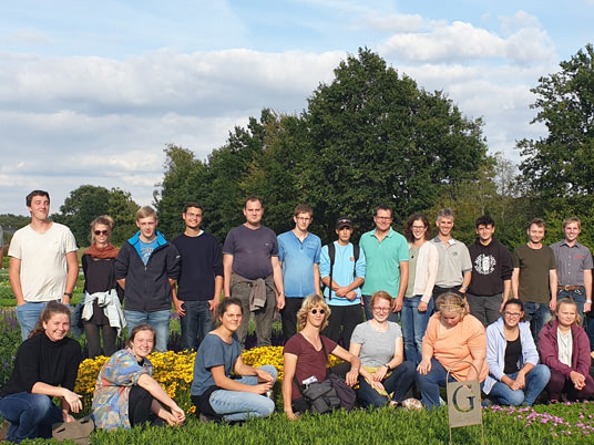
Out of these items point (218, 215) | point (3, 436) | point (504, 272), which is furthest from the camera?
point (218, 215)

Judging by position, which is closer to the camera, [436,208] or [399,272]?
[399,272]

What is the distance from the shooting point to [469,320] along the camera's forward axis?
901cm

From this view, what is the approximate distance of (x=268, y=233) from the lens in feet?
33.9

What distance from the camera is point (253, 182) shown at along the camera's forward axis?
234 feet

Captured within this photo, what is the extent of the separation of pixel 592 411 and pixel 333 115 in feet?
143

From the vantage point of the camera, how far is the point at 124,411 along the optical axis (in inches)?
307

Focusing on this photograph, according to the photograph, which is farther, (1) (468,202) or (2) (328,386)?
(1) (468,202)

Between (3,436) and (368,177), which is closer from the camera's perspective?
(3,436)

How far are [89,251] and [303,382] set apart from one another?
10.5 ft

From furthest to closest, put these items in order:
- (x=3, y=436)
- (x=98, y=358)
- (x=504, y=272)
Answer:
(x=504, y=272) → (x=98, y=358) → (x=3, y=436)

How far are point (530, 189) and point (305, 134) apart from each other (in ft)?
48.6

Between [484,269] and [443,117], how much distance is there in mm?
42717

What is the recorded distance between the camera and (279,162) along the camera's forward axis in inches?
2525

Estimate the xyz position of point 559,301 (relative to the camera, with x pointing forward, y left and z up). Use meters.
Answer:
(9.79, -2.95, -0.89)

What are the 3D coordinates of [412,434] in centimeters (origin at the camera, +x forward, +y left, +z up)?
(754, -101, -185)

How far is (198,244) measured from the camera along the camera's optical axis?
33.0ft

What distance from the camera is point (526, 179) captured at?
54.8m

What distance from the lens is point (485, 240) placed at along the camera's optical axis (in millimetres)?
10937

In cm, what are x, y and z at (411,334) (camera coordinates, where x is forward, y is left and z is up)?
(1071, -141, -139)

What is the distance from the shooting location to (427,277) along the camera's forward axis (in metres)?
10.7

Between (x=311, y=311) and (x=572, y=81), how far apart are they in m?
49.1

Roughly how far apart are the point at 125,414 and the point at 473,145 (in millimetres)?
46798
